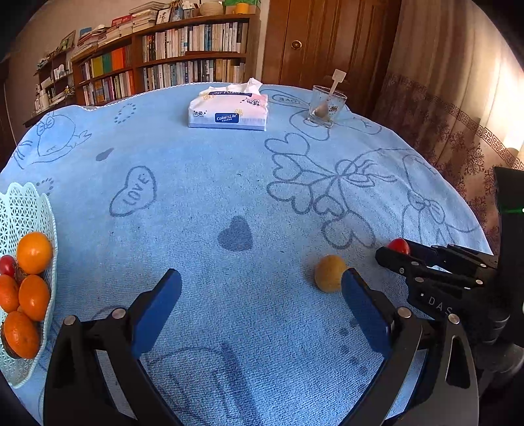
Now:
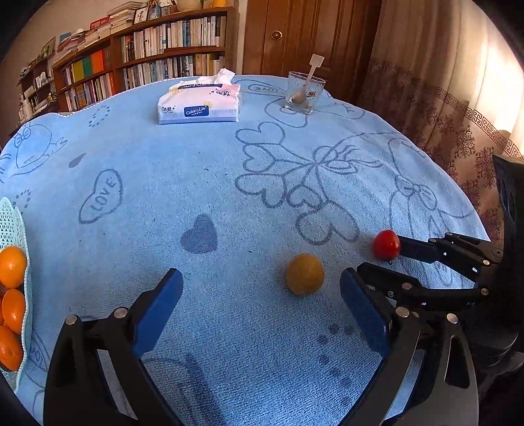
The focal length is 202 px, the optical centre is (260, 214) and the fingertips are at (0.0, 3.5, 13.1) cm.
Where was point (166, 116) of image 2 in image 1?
[196, 120]
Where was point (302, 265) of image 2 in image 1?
[328, 266]
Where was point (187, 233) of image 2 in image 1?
[224, 232]
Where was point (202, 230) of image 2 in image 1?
[238, 230]
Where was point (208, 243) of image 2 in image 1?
[244, 242]
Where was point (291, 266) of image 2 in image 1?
[319, 266]
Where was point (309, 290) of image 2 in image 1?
[334, 288]
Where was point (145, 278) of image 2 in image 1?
[183, 271]
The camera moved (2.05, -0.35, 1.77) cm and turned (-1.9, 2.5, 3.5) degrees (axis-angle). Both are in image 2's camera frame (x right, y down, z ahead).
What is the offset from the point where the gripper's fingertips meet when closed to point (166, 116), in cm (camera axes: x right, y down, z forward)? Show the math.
In image 1: (196, 120)
Lens distortion: too large to triangulate
Depth by eye ≈ 25.7 cm
Right of the camera ≈ -14.3 cm
Down from the camera ≈ -14.9 cm
From the fingertips = (right, down, depth) − fingertips = (-14.3, -14.9, 25.7) − (0.0, 3.5, 13.1) = (-14.3, -18.4, 12.6) cm
Would closing now pinch that exact spot? no
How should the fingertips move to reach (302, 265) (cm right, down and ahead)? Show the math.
In image 1: (328, 266)
Lens distortion: too large to triangulate
Depth by eye ≈ 12.4 cm
Right of the camera = (x − centre x) × depth ÷ focal length = (302 − 260) × 12.4 ÷ 202 = 2.6 cm
Down from the camera = (y − centre y) × depth ÷ focal length = (265 − 214) × 12.4 ÷ 202 = 3.1 cm
From the fingertips = (right, down, depth) − fingertips = (2.6, 3.1, 12.4) − (0.0, 3.5, 13.1) = (2.6, -0.4, -0.7) cm
Would closing now pinch that exact spot? maybe
